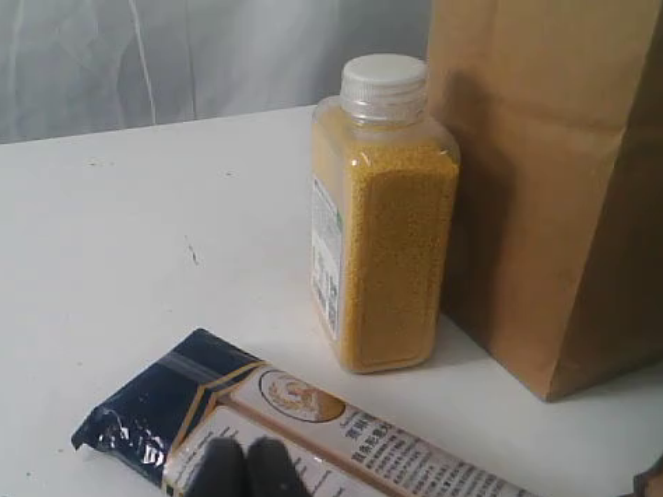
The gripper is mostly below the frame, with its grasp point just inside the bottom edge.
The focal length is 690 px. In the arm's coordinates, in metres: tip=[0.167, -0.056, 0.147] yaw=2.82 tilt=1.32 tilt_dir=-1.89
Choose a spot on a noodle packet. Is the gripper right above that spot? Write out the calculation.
Noodle packet: at (421, 490)
Spot straight below the gripper: below the picture
Gap right in the picture ≈ 0.070 m
Gap up in the picture ≈ 0.106 m
Picture right, in the arm's axes = (cos(yaw), sin(yaw)) = (cos(2.82), sin(2.82)) = (-0.949, 0.316)
Picture up, in the arm's axes = (-sin(yaw), cos(yaw)) = (-0.316, -0.949)
Move = gap right * picture right + gap up * picture up = 0.070 * (-0.949, 0.316) + 0.106 * (-0.316, -0.949) = (-0.100, -0.078) m
Goal = tip + move = (0.167, -0.056) + (-0.100, -0.078) = (0.067, -0.134) m
Length of the move = sqrt((-0.100)^2 + (-0.078)^2) = 0.127 m
Lined up (within 0.02 m)? 0.127 >= 0.02, so no
